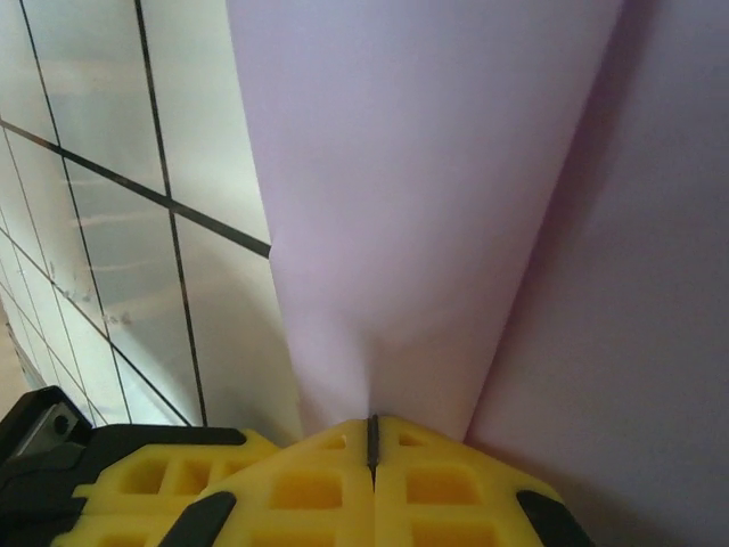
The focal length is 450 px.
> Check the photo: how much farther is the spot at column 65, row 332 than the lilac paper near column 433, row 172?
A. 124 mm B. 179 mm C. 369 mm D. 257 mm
D. 257 mm
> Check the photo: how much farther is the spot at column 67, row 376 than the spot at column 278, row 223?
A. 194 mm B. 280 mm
B. 280 mm
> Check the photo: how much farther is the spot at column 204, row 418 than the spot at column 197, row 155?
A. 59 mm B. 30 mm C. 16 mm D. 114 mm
A. 59 mm
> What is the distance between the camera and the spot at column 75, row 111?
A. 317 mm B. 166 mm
B. 166 mm
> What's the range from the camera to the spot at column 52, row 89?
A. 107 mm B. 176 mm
B. 176 mm
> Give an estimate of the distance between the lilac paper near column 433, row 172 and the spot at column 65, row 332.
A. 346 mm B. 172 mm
A. 346 mm
